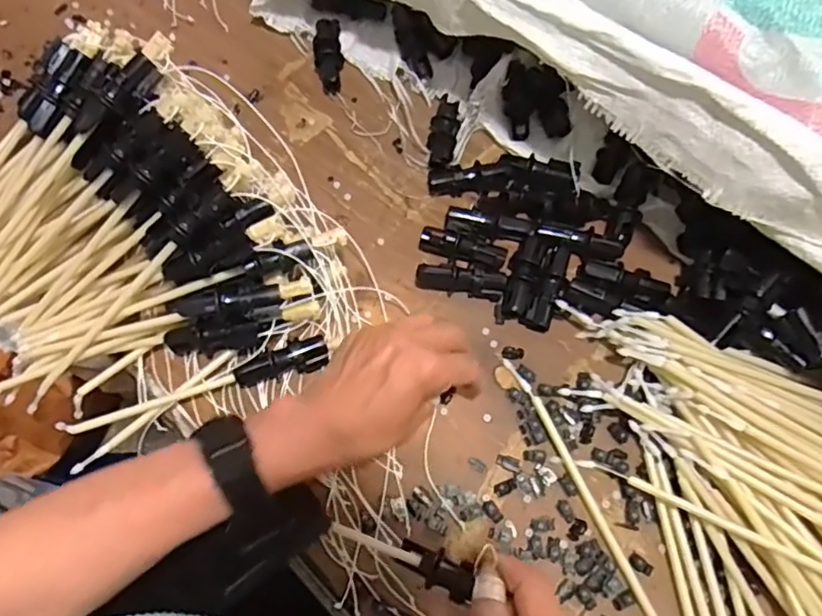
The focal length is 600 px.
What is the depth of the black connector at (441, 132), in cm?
49.6
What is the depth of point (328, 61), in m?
0.513
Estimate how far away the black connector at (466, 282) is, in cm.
45.4
